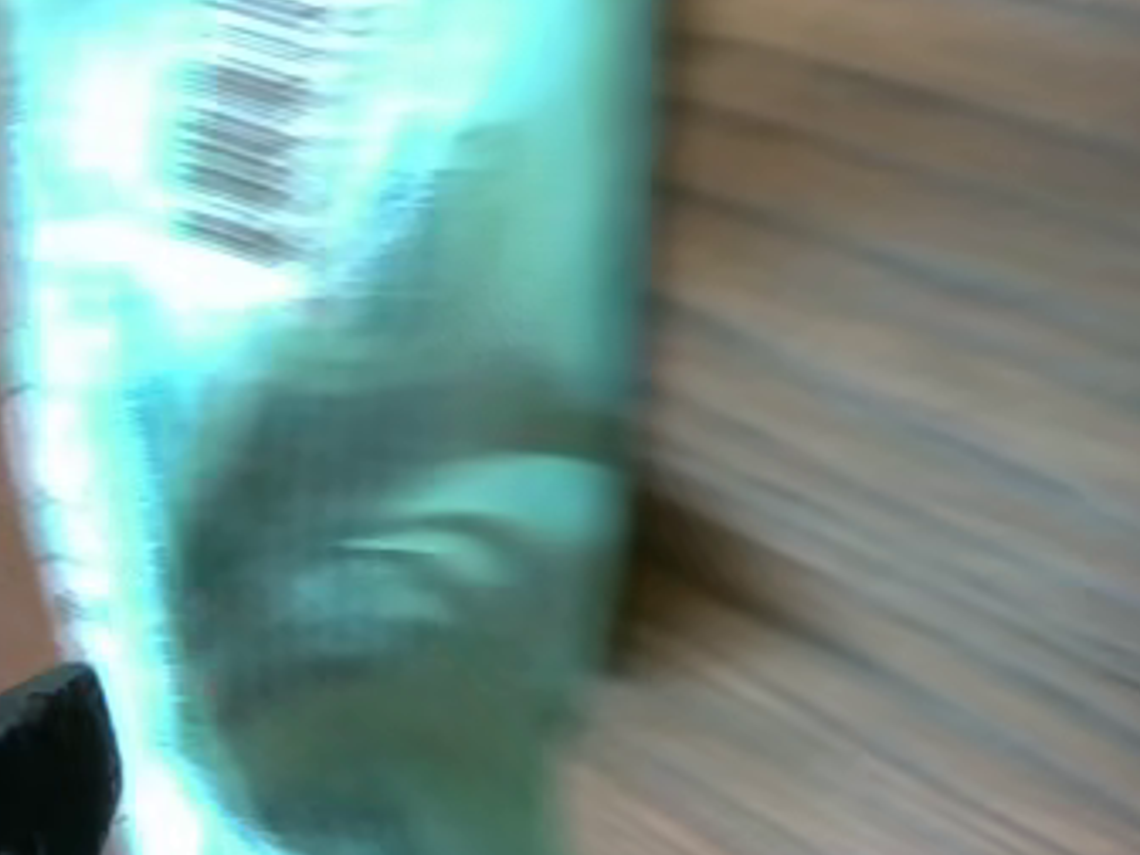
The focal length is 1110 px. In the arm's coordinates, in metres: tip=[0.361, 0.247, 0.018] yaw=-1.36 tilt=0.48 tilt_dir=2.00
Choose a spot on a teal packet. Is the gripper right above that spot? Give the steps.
Teal packet: at (324, 5)
Going straight down, the gripper lands at: (749, 555)
Offset right in the image ≈ -0.033 m
Offset up in the image ≈ 0.056 m
Image right, in the arm's axes = (cos(yaw), sin(yaw)) = (cos(-1.36), sin(-1.36)) = (0.209, -0.978)
Image up, in the arm's axes = (-sin(yaw), cos(yaw)) = (0.978, 0.209)
Move = offset right · image right + offset up · image up = -0.033 · (0.209, -0.978) + 0.056 · (0.978, 0.209) = (0.048, 0.044) m
Goal = tip + move = (0.361, 0.247) + (0.048, 0.044) = (0.409, 0.291) m
Distance to move = √(0.048² + 0.044²) = 0.065 m
Lined up (within 0.02 m)? 0.065 ≥ 0.02, so no
